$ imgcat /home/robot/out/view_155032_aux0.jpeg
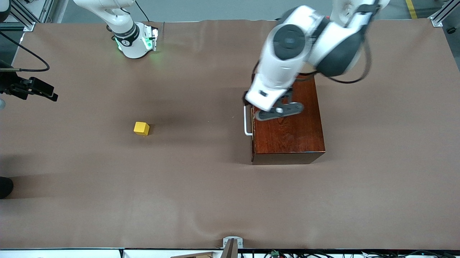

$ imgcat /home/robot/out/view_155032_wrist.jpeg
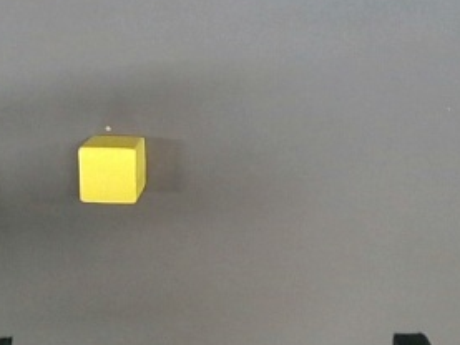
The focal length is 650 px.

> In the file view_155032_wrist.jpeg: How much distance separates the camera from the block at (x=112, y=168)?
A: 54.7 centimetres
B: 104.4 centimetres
A
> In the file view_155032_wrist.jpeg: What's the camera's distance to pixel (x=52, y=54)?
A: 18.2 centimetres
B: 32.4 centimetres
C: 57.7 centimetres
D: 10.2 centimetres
C
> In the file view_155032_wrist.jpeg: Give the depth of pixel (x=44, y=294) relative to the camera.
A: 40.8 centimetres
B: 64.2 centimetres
B
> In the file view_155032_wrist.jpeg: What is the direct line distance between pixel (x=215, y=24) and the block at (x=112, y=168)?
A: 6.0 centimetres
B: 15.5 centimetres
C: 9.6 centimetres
B
